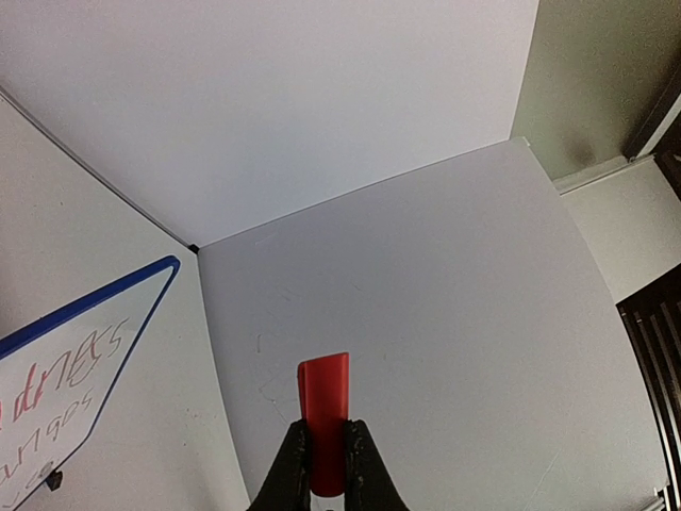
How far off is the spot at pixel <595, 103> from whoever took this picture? 1009 millimetres
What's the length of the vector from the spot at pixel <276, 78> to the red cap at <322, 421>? 593 millimetres
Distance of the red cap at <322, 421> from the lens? 86 millimetres
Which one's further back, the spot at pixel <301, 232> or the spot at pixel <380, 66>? the spot at pixel <301, 232>
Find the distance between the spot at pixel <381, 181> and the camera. 949 millimetres
